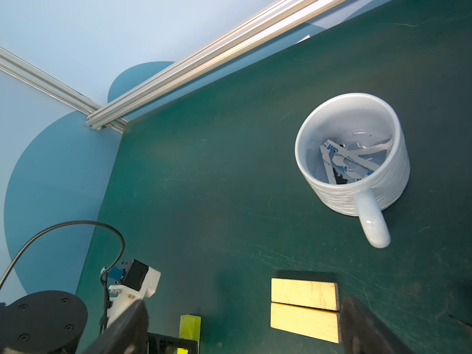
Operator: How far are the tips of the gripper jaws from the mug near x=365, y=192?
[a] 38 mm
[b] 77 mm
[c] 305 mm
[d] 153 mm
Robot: d
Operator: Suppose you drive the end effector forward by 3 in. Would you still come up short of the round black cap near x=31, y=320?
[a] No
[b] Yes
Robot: a
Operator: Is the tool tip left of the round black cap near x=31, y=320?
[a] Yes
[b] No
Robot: b
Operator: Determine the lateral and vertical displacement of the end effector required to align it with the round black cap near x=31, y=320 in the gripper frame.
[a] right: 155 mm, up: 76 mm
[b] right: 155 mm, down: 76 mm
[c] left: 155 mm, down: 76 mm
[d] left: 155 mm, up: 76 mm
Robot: c
